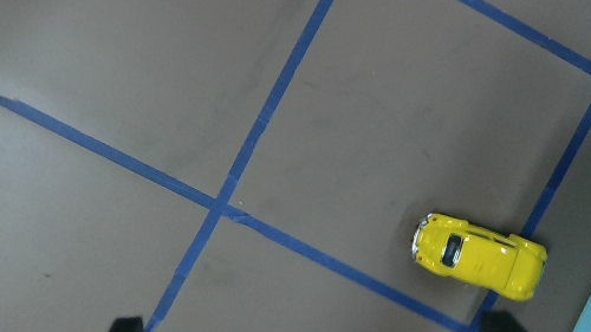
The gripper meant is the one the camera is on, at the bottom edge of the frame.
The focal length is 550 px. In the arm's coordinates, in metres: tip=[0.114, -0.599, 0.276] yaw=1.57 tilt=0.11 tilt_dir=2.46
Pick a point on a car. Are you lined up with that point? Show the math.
Car: pixel (455, 248)
Spot straight below the gripper: (258, 192)
Gap right in the image ~ 0.148 m
Gap up in the image ~ -0.043 m
Image right, in the arm's axes = (cos(yaw), sin(yaw)) = (cos(1.57), sin(1.57)) = (0.001, 1.000)
Image up, in the arm's axes = (-sin(yaw), cos(yaw)) = (-1.000, 0.001)
Move = gap right * image right + gap up * image up = 0.148 * (0.001, 1.000) + (-0.043) * (-1.000, 0.001) = (0.043, 0.148) m
Goal = tip + move = (0.114, -0.599) + (0.043, 0.148) = (0.157, -0.451) m
Distance to move = sqrt(0.043**2 + 0.148**2) = 0.154 m
Lined up (within 0.02 m)? 0.154 >= 0.02, so no
